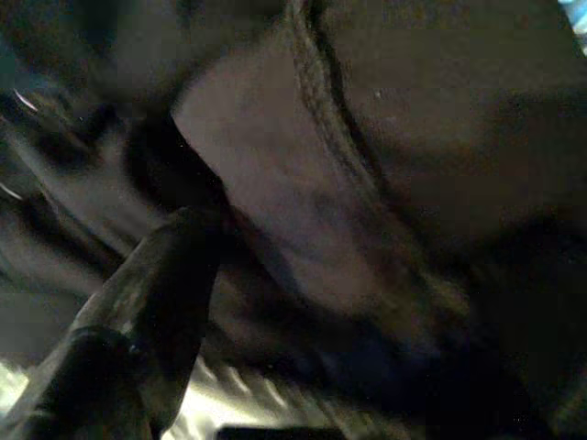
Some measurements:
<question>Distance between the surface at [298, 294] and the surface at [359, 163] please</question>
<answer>About 4.0 cm</answer>
